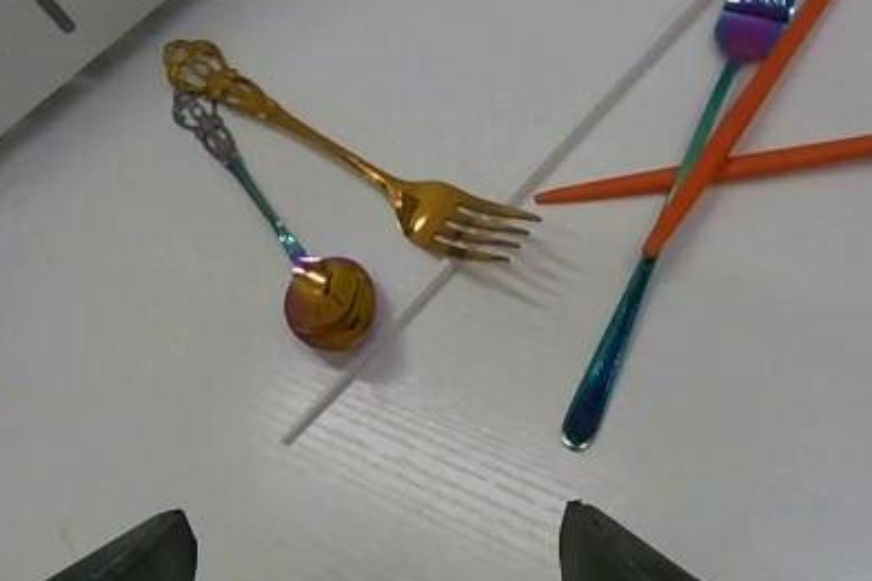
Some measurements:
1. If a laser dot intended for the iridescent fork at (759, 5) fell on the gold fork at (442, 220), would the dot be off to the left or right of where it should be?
Left
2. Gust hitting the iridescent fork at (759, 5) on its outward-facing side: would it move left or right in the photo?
Left
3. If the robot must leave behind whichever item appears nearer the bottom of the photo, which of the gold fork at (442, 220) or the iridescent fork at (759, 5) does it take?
The iridescent fork
